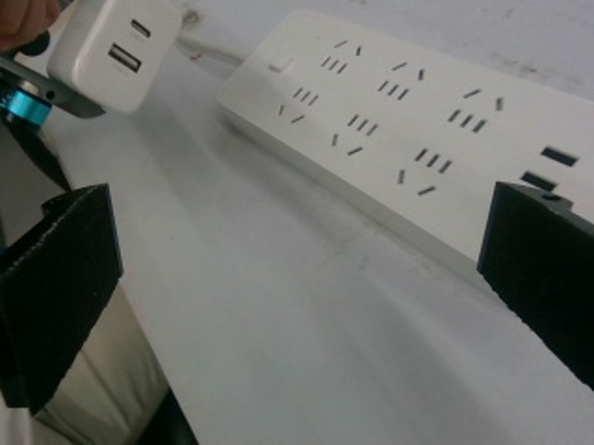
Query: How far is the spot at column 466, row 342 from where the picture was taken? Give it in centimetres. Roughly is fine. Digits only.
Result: 18
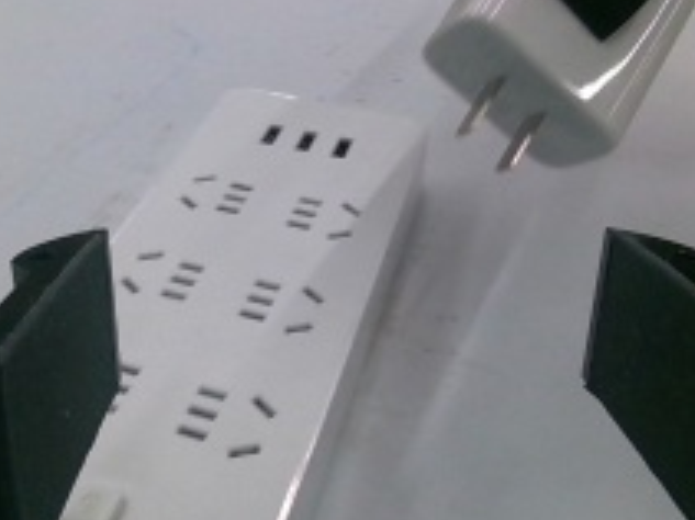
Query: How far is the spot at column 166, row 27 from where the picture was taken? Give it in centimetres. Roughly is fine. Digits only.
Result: 40
